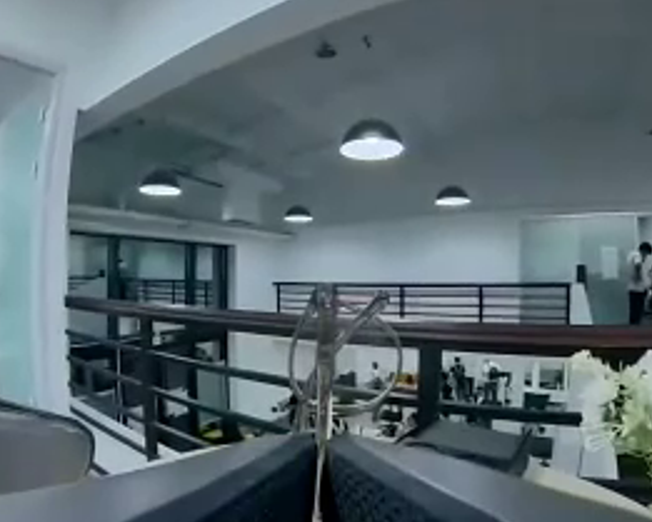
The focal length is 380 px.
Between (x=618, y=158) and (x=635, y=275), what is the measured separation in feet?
6.122

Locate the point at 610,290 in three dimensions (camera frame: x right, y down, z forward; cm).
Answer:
(447.3, 47.9, 508.9)

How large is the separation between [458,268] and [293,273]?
3010mm

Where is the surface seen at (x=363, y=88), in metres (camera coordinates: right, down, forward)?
(0.416, -1.923, 3.965)

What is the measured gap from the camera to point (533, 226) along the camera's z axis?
5.567 metres

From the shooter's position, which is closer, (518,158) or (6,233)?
(6,233)

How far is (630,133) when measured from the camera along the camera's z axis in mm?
4396

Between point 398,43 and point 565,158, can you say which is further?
point 565,158

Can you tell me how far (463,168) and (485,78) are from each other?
1.954 meters

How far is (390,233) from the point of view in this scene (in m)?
6.268

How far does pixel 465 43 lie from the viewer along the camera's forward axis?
311.3 centimetres

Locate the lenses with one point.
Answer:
(330, 358)

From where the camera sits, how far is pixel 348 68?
11.733 feet

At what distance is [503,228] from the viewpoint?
547.8cm

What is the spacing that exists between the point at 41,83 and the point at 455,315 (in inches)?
236.29

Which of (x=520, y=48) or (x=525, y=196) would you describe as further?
(x=525, y=196)

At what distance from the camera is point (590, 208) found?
15.696 feet

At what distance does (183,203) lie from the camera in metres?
5.116
